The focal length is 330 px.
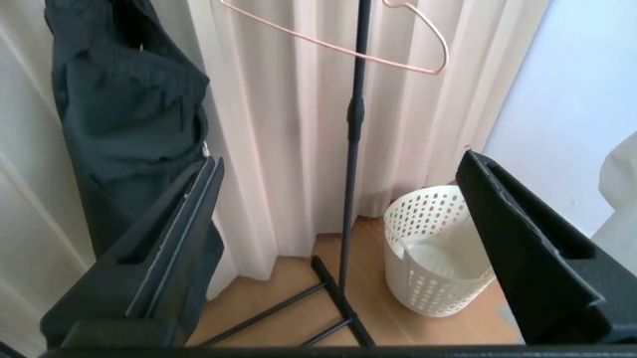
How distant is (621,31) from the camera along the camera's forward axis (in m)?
1.015

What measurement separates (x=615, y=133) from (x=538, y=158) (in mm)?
284

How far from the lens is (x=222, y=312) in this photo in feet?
3.977

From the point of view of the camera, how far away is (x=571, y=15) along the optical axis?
1.108 metres

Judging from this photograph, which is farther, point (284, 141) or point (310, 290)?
point (310, 290)

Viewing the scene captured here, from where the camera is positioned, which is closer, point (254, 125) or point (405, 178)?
point (254, 125)

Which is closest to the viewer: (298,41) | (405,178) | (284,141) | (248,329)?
(298,41)

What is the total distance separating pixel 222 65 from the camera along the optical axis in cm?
73.6

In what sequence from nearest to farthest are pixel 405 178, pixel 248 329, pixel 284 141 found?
pixel 284 141
pixel 248 329
pixel 405 178

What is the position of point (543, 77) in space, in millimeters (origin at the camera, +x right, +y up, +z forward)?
(897, 402, 1247)

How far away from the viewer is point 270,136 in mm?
940

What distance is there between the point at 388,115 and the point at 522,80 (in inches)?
26.02

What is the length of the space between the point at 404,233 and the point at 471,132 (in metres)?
0.549

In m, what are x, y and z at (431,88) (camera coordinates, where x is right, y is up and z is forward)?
(0.413, 0.322, 1.128)

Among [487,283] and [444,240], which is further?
[444,240]

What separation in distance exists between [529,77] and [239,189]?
1222mm

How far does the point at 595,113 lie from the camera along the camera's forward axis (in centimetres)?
113.5

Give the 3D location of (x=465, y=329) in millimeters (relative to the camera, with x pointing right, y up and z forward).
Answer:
(542, -529, 1146)

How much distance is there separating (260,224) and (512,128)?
1174 millimetres

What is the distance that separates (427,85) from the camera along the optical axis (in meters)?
1.112

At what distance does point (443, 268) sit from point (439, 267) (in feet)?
0.055

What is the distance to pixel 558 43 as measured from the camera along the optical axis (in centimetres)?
116.6

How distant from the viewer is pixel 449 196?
1.242 m
